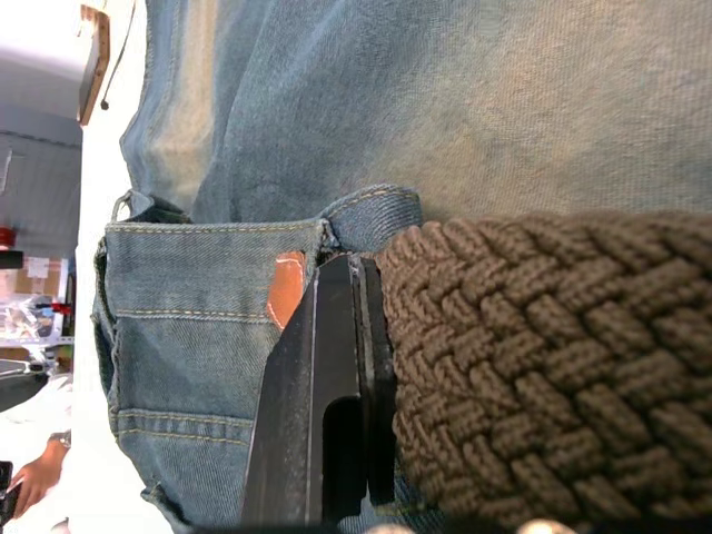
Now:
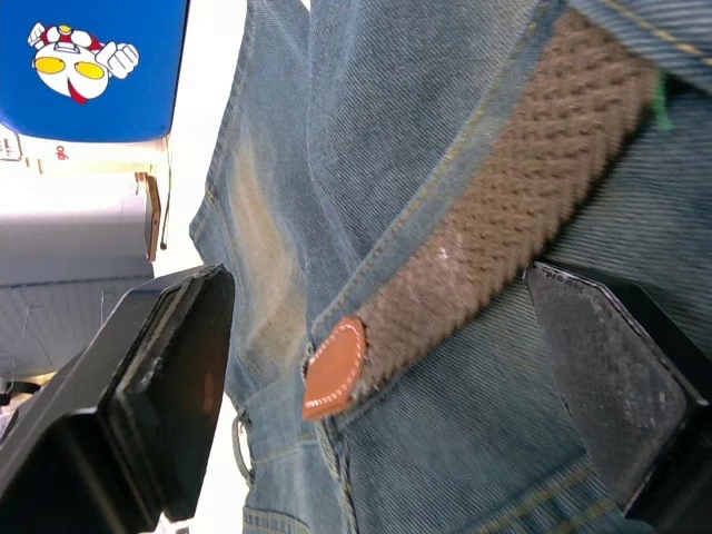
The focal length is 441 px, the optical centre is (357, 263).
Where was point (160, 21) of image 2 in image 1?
out of view
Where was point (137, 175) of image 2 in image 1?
[84, 9]
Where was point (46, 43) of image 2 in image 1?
out of view
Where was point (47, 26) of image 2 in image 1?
out of view
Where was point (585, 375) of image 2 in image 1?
on the gripper
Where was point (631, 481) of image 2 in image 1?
on the gripper
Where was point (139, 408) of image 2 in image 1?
on the gripper
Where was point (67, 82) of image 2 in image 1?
out of view
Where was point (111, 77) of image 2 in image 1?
out of view
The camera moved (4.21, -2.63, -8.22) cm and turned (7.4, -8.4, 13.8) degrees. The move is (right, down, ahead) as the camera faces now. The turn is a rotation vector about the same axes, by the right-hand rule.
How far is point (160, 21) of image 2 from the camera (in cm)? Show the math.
In image 1: out of view, so can't triangulate
Depth by eye ≈ 45.9 cm
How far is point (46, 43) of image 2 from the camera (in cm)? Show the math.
In image 1: out of view, so can't triangulate
Depth by eye ≈ 44.6 cm
